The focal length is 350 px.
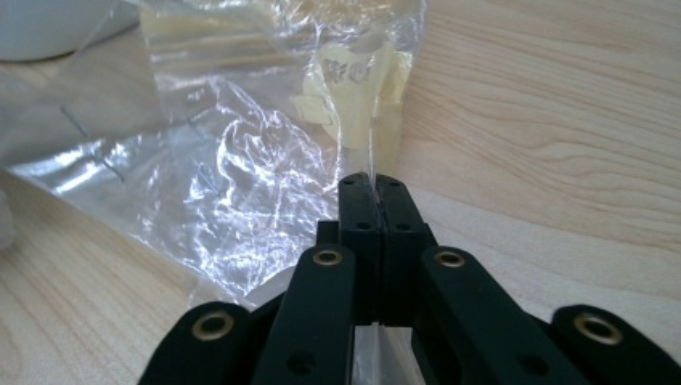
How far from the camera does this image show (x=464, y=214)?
118 millimetres

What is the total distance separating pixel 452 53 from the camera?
6.23 inches

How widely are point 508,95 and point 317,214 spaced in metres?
0.101

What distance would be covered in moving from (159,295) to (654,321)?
14.5 cm

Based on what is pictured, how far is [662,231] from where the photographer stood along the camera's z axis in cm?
11.3

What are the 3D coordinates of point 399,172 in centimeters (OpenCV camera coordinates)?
(2.0, -0.7, 12.0)

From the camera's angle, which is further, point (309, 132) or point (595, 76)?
point (595, 76)

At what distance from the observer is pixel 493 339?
5.1 centimetres

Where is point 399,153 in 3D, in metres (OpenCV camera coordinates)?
(0.021, -0.014, 0.122)

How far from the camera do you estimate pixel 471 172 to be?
0.126m

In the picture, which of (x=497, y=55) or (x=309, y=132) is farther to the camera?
(x=497, y=55)

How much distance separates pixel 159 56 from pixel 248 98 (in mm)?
58

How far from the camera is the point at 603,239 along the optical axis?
11.2 centimetres

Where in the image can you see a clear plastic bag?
[241, 161]

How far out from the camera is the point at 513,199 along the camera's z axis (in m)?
0.120

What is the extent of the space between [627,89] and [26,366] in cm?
23.2

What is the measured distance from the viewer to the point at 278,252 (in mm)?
94

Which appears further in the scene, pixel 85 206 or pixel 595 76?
pixel 595 76
